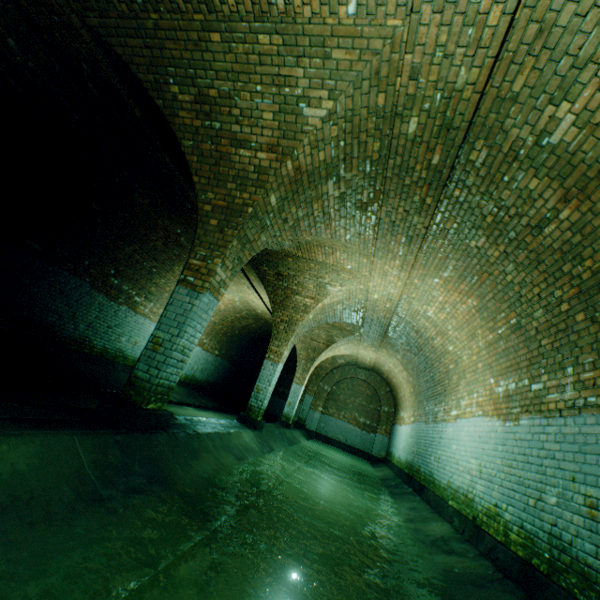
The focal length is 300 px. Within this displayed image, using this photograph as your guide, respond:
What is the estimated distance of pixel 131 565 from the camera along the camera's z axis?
1.84 m

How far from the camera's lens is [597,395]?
297cm

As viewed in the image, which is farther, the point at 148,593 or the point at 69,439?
the point at 69,439

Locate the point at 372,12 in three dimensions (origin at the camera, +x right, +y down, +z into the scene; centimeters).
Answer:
(68, -270, 282)

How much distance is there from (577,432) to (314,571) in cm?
302

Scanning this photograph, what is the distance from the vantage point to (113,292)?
8680 mm

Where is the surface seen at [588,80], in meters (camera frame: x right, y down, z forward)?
(2.41, -1.83, 2.50)

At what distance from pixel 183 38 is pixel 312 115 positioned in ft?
5.96

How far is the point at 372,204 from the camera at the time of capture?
200 inches

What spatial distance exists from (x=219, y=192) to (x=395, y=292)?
194 inches

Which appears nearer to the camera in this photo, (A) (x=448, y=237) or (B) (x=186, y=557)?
(B) (x=186, y=557)

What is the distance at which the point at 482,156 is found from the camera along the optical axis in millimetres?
3621

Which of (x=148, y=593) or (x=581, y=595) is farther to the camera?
(x=581, y=595)

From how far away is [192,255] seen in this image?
14.3 feet

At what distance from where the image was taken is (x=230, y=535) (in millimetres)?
2965

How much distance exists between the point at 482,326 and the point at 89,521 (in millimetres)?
6088

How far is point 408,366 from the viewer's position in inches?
452

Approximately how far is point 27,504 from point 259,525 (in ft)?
7.94

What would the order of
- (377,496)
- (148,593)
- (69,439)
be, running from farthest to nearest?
1. (377,496)
2. (69,439)
3. (148,593)

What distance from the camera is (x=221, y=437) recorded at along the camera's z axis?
537 cm

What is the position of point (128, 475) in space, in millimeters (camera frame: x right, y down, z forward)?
(-1564, 1607, 2742)

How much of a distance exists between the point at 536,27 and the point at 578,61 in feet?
1.46

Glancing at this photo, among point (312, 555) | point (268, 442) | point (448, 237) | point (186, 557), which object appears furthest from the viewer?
point (268, 442)
